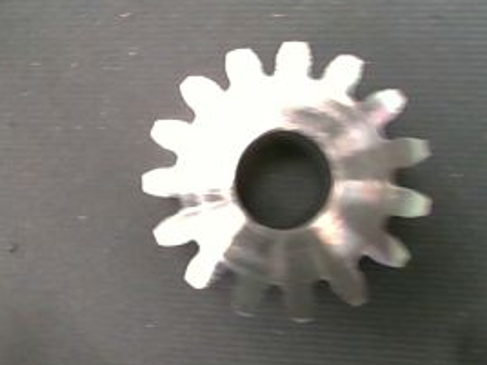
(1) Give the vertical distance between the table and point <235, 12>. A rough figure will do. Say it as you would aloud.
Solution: Zero centimetres
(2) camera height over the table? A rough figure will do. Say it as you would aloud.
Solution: Thirteen centimetres
